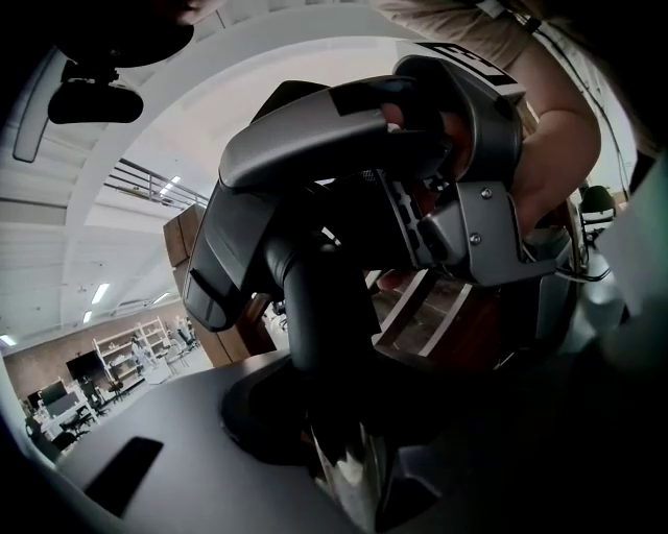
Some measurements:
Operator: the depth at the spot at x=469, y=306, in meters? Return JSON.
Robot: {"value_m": 0.535}
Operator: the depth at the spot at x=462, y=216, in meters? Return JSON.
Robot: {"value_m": 0.069}
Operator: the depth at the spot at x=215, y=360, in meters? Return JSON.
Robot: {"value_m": 0.374}
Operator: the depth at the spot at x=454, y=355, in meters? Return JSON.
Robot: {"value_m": 0.547}
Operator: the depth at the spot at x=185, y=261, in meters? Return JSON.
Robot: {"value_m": 0.355}
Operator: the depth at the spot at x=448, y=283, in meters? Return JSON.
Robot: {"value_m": 0.809}
